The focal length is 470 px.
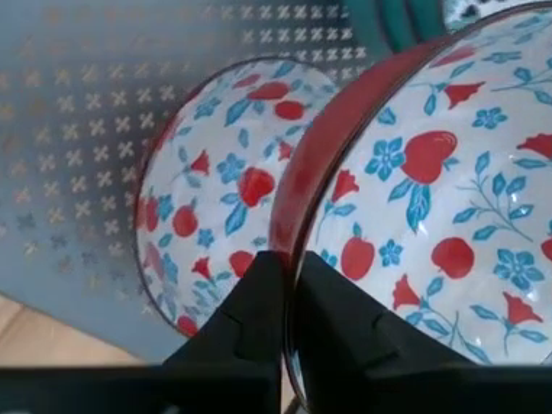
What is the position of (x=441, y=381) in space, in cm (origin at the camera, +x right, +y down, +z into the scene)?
(1.3, 1.4, 3.9)

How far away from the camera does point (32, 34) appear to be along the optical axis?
0.169m

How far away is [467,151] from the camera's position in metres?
0.153

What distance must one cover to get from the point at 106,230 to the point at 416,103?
14.2 centimetres

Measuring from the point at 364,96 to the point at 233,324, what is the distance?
0.057m

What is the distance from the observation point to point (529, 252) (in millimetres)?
159

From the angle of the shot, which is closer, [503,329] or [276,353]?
[276,353]

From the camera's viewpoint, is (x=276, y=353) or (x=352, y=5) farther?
(x=352, y=5)

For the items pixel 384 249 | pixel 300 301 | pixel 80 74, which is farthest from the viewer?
pixel 80 74

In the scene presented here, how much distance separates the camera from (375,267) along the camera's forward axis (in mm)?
154

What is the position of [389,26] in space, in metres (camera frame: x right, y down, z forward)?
(0.049, -0.079, 0.207)

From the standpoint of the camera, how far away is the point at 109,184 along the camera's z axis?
203 millimetres

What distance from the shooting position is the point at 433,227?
160 mm

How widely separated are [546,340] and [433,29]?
0.124 m

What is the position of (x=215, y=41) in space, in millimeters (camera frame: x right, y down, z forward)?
(-29, -78, 218)

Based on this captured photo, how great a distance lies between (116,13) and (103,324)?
0.139 m

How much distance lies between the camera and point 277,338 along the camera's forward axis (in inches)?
2.65

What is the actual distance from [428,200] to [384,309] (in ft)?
0.297

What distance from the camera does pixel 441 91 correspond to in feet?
0.451

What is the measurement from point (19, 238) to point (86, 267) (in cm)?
3.2

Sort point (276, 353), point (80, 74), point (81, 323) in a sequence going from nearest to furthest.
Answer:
point (276, 353), point (80, 74), point (81, 323)

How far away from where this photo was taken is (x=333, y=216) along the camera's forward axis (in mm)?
139

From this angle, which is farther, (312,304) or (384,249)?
(384,249)
